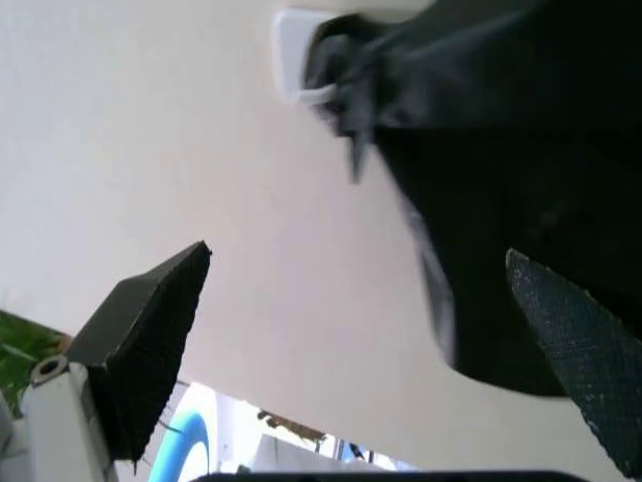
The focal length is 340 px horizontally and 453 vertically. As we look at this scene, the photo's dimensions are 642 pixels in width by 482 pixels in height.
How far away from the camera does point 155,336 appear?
0.08m

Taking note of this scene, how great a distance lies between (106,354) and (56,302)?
726 millimetres

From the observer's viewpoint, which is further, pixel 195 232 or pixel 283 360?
pixel 283 360

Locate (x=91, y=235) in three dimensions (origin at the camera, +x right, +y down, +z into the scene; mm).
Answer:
(-321, -6, 464)

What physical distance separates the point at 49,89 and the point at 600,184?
461mm

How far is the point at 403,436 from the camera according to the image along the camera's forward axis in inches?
21.19

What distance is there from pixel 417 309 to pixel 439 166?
0.17 m

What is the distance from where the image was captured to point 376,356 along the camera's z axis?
0.43 metres

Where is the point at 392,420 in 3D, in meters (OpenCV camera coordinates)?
(0.110, 0.208, 0.518)

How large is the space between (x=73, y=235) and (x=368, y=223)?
0.44 m

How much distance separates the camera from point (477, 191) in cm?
21.6

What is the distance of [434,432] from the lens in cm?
50.2

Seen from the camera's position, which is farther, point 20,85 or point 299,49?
point 20,85

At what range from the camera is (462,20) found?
0.17 m

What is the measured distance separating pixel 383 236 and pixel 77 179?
1.207 feet

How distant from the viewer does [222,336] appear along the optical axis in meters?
0.52

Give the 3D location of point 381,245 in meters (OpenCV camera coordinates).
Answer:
(0.057, 0.003, 0.319)

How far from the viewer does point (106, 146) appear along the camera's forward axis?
353mm

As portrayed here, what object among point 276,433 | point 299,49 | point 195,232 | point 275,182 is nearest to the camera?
point 299,49

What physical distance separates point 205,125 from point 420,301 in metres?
0.24

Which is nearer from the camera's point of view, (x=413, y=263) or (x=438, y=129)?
(x=438, y=129)

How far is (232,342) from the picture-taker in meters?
0.52

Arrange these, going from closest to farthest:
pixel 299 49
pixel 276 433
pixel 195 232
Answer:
pixel 299 49
pixel 195 232
pixel 276 433
